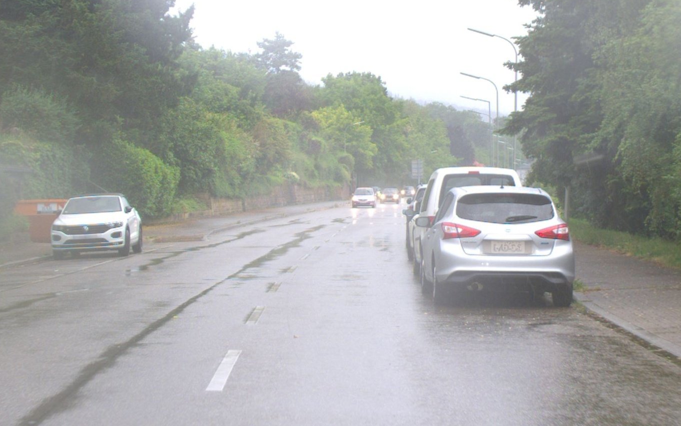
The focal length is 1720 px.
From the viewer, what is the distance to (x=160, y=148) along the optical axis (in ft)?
210

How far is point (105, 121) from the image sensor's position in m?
62.6

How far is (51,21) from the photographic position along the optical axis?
60910mm

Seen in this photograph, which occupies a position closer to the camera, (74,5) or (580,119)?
(580,119)

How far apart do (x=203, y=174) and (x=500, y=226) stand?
166ft

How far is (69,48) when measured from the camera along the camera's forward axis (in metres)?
62.1

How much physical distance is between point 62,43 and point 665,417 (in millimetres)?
52231

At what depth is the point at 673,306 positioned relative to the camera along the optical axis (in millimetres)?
20039

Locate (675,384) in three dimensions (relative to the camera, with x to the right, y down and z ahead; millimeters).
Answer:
(2544, 1291, 13091)

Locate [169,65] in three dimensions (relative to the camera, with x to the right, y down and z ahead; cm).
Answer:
(-643, -551, 6448)

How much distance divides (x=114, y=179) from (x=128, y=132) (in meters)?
1.82

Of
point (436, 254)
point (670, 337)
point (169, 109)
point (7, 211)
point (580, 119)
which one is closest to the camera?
point (670, 337)

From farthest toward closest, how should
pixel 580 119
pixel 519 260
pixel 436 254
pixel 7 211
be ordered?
pixel 7 211 → pixel 580 119 → pixel 436 254 → pixel 519 260

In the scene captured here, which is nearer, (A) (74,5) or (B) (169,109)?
(A) (74,5)

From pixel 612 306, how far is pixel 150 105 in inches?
1822

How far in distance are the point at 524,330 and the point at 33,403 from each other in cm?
1031

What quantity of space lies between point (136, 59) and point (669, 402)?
52.7 meters

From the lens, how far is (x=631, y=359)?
1475cm

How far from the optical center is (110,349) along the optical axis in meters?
15.5

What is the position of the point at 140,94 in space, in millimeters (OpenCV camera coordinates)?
(-7640, -4484, 65463)

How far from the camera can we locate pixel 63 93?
205 feet

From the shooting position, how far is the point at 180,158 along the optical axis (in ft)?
223

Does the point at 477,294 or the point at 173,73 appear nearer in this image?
the point at 477,294
